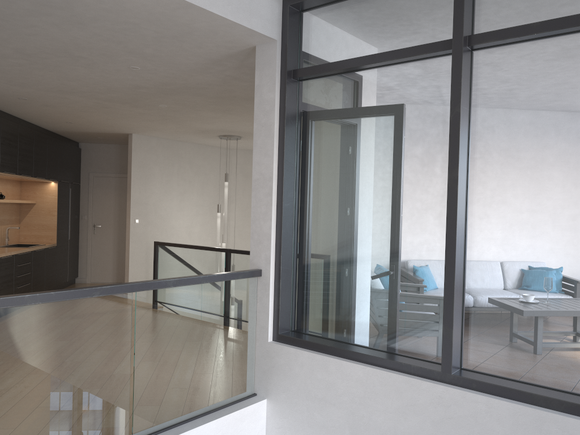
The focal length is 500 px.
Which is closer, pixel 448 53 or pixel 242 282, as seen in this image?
pixel 448 53

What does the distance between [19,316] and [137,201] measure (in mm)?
6189

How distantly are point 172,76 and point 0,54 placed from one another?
4.45 feet

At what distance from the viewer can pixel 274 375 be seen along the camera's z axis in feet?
11.4

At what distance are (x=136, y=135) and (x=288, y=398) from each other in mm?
6051

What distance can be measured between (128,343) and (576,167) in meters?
2.50

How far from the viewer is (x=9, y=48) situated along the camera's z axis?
385cm

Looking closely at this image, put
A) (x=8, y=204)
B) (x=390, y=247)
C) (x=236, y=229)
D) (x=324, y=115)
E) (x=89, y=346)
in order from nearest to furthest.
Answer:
(x=89, y=346) → (x=390, y=247) → (x=324, y=115) → (x=8, y=204) → (x=236, y=229)

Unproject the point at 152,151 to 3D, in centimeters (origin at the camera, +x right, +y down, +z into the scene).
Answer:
(-233, -112, 851)

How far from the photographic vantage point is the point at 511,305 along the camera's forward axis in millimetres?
2658

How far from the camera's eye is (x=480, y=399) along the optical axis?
102 inches

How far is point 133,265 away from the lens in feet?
27.2

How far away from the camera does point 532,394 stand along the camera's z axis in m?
2.48

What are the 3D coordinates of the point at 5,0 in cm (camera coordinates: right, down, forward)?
(-166, -127, 293)

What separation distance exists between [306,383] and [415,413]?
2.51ft

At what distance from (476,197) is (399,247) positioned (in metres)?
0.55

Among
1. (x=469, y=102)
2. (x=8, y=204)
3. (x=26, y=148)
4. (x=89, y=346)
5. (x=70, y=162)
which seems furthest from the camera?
(x=70, y=162)

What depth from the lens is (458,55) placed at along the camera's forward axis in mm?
2722

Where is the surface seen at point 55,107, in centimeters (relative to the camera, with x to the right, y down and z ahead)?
(-289, -135, 619)

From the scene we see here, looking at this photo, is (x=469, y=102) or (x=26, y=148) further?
(x=26, y=148)

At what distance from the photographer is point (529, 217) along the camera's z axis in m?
2.61

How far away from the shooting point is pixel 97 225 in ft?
31.9
